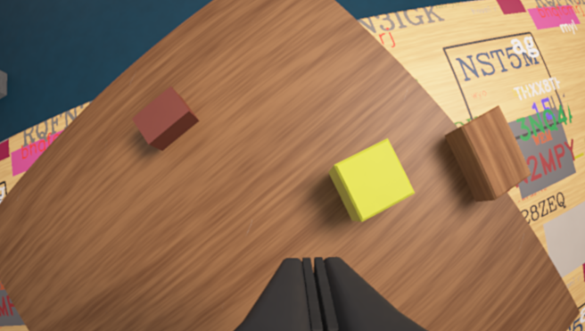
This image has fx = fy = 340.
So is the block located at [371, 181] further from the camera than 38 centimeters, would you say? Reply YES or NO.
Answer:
NO.
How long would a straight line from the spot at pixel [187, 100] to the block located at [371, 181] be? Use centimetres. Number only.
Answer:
14.9
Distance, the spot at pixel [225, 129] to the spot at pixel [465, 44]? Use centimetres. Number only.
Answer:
21.2
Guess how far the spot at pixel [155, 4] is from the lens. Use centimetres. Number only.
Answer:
114.1
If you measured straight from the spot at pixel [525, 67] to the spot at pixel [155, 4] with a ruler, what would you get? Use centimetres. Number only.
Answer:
126.8
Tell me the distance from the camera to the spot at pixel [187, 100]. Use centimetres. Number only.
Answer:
25.0
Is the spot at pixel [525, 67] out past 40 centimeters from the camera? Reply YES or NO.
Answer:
NO.
